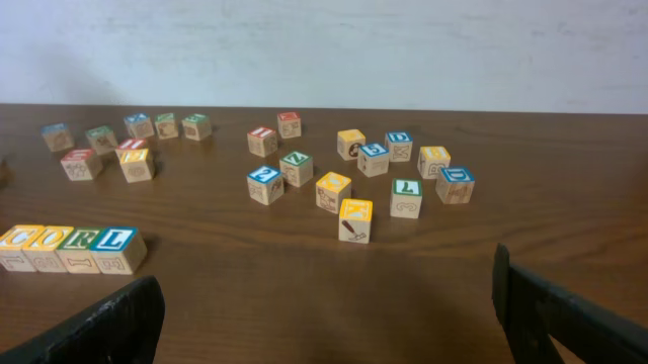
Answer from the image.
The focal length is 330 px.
<question>Tell me whether the jaws would still fall short of the yellow block at [356, 208] once pushed 18 in along their axis. (yes/no)</question>
<answer>no</answer>
<question>How far do I need to slide sideways to line up with the yellow block at [356, 208] in inches? Number only. Use signs: + is right.</question>
<answer>1.3</answer>
